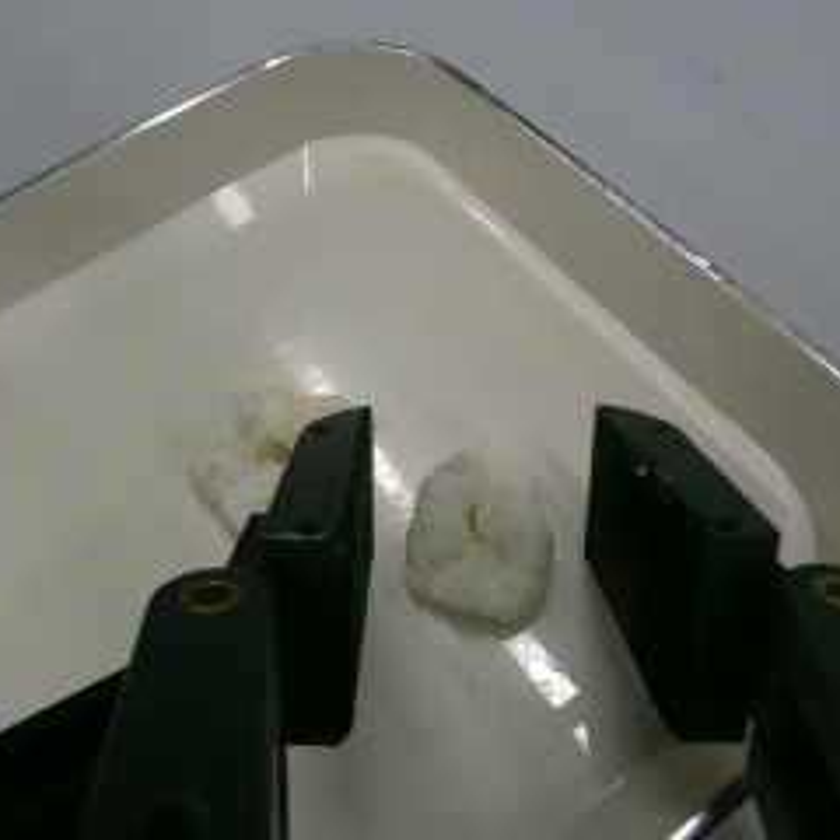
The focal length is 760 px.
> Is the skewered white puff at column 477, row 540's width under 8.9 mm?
no
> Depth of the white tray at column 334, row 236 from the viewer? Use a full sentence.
From the viewpoint of this photo, the white tray at column 334, row 236 is 153 mm away.
